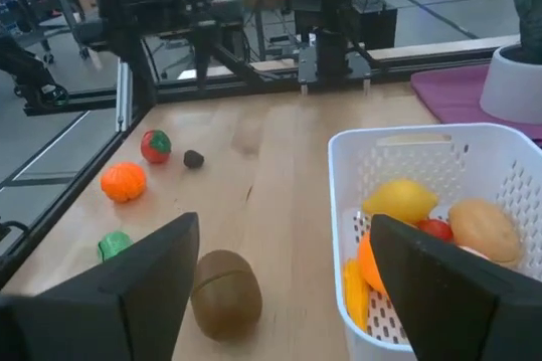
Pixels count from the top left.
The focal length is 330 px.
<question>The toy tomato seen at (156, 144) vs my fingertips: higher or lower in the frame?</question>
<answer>higher</answer>
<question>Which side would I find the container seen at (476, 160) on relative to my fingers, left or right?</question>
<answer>right</answer>
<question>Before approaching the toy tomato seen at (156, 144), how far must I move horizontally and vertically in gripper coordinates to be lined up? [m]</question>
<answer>left by 0.15, then down by 0.06</answer>
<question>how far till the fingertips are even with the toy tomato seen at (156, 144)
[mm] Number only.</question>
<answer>331</answer>
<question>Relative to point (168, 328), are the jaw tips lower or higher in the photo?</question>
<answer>higher</answer>
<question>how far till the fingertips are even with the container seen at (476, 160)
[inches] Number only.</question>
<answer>7</answer>
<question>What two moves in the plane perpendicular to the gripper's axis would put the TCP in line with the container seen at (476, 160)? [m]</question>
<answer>right by 0.18, then down by 0.03</answer>
